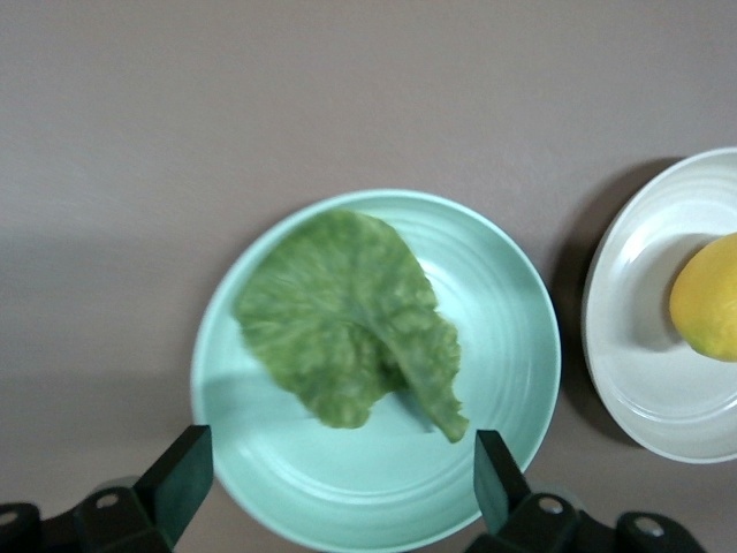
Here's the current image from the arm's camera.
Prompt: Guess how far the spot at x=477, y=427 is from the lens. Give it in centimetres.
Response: 27.1 centimetres

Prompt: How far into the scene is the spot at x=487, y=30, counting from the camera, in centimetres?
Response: 25.8 centimetres

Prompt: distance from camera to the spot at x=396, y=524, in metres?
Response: 0.255 metres

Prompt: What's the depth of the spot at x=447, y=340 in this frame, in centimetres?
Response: 24.8 centimetres

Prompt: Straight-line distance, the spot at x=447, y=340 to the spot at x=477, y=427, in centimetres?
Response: 6.5 centimetres

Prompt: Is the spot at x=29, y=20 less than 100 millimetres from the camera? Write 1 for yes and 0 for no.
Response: 0

